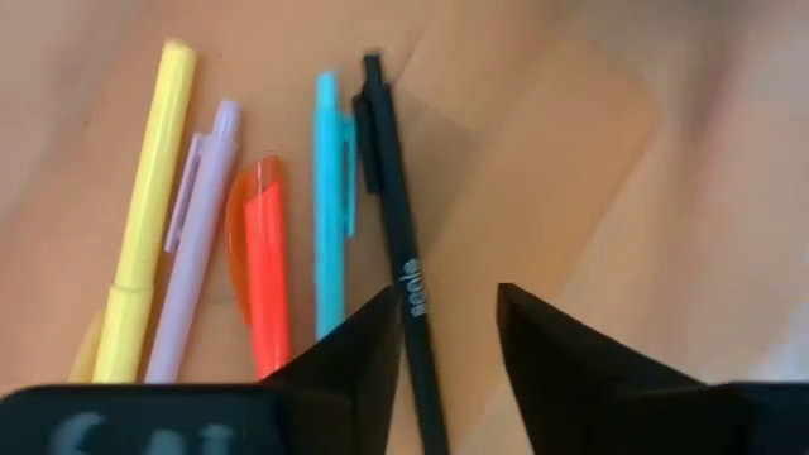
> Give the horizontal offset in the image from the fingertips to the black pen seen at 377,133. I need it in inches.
0.8 left
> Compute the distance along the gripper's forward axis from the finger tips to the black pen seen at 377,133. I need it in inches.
1.3
